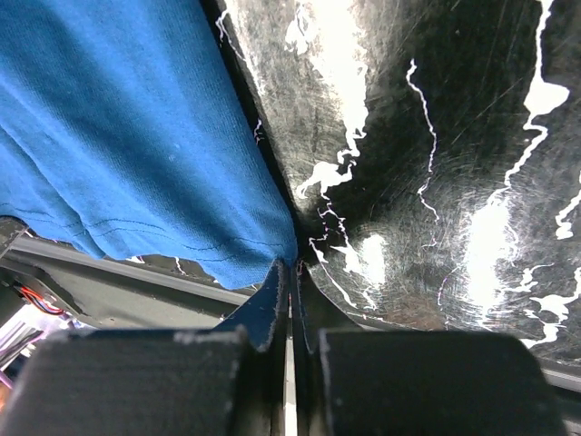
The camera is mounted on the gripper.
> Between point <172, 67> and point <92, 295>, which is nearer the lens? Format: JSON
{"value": "point <172, 67>"}
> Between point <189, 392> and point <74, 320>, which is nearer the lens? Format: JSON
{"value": "point <189, 392>"}
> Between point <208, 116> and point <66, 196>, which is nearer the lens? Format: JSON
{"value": "point <208, 116>"}
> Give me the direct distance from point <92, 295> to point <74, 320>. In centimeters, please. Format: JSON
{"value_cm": 17.8}
